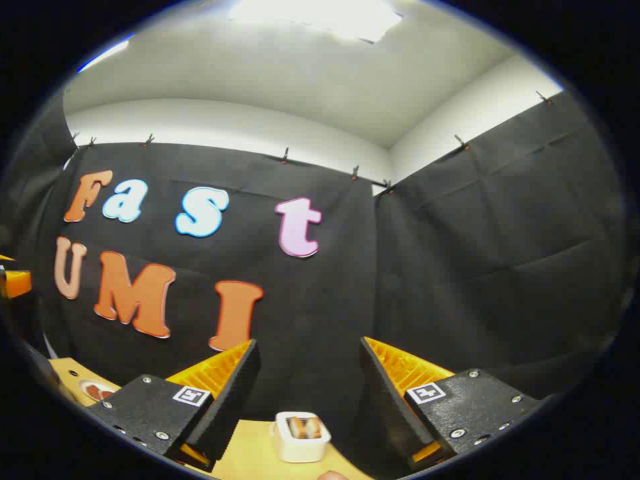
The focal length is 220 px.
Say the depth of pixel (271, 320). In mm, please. The depth is 724 mm.
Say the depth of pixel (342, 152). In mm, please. The depth is 2612 mm.
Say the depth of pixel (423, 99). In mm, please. The depth is 1740 mm.
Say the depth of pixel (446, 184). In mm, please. The depth is 792 mm.
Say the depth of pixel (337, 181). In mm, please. The depth is 1138 mm.
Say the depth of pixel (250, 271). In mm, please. The depth is 764 mm.
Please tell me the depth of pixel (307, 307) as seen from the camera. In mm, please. About 789 mm.
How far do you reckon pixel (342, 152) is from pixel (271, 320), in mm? Looks like 2560 mm.
